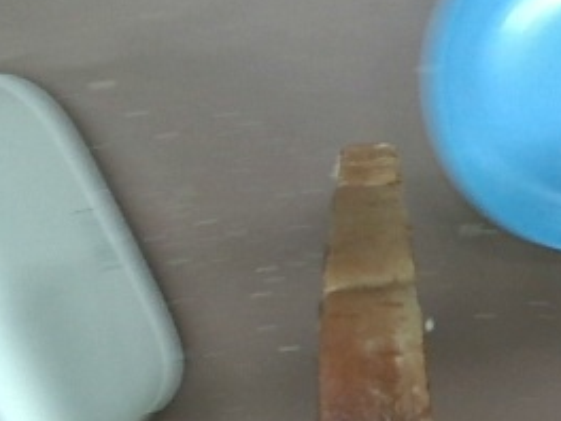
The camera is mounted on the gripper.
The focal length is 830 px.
1. Could you estimate how far the square brown bread slice @ <372, 364> is from the camera?
5.2 inches
2. The spot at pixel <3, 13> is how far from the camera?
20.6 inches
3. At what distance from the camera does the spot at pixel <379, 373> appear?
5.2 inches
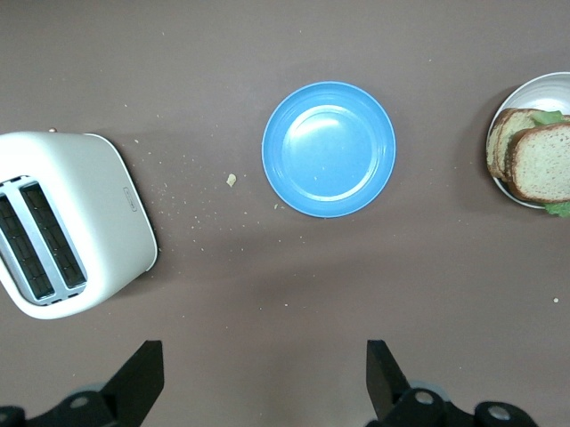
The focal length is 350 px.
4. Could you estimate how far the sandwich @ <533, 162> is from the camera?
18.7 inches
5. The beige plate @ <527, 91> is how far from the camera?
19.8 inches
6. At what distance from the camera does the spot at pixel <122, 311> appear?
23.0 inches
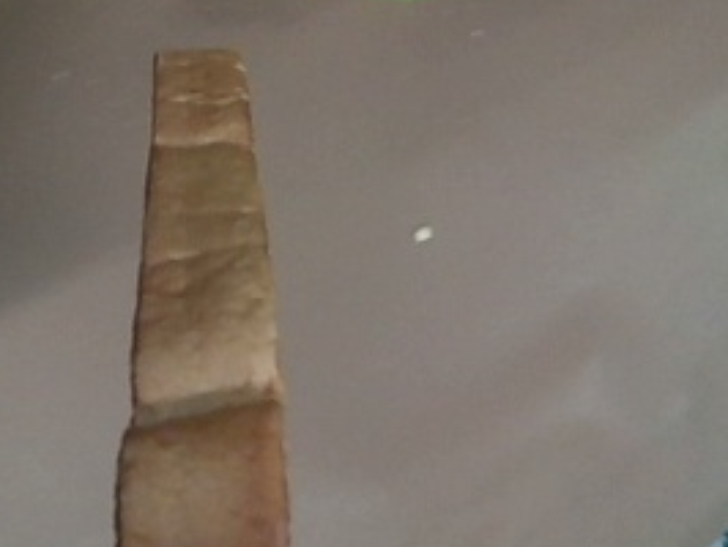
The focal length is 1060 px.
7. Could you estimate how far the spot at pixel <428, 53> is from the camera?
19.5 inches
8. The spot at pixel <524, 288> is how far from the camera?
24.7 inches
9. At what distance from the camera does the spot at pixel <428, 332> appear?
23.4 inches
